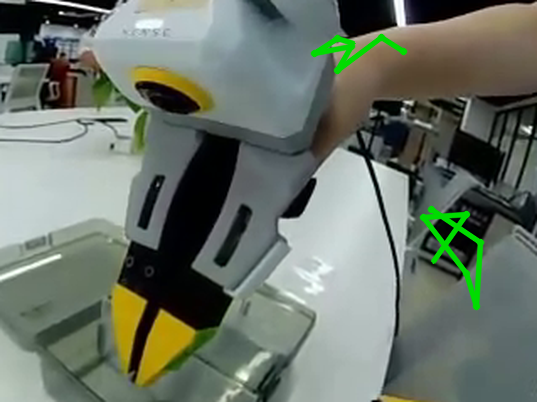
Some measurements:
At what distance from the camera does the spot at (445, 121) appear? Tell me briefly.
The depth is 4.874m.

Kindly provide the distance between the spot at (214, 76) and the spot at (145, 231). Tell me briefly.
~0.088m

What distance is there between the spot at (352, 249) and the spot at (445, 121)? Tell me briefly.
Approximately 5.229m.

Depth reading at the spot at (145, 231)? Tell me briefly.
Roughly 0.154m.

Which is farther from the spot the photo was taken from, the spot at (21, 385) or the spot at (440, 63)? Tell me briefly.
The spot at (440, 63) is further.

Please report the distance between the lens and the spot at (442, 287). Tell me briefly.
Estimated at 2.622m.

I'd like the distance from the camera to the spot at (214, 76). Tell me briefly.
The depth is 0.093m.

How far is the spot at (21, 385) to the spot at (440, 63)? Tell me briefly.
Roughly 0.334m in a straight line.

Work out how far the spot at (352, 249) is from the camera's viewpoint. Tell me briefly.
Looks like 0.542m.

